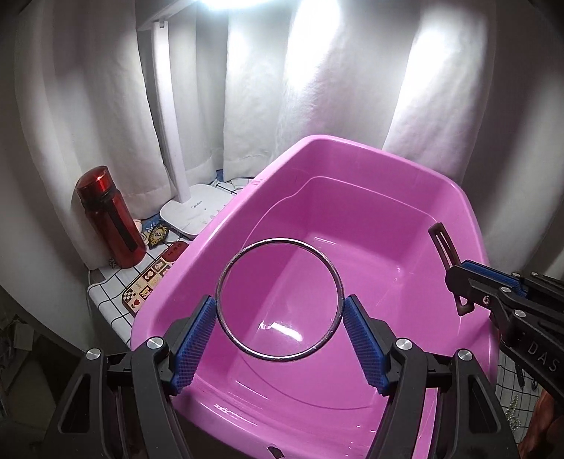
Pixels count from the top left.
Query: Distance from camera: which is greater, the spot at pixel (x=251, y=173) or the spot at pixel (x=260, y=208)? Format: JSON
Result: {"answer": "spot at pixel (x=251, y=173)"}
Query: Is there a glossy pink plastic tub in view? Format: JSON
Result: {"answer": true}
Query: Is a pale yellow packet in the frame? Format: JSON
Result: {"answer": false}
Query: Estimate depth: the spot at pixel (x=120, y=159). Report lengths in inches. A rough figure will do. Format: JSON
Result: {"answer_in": 13}
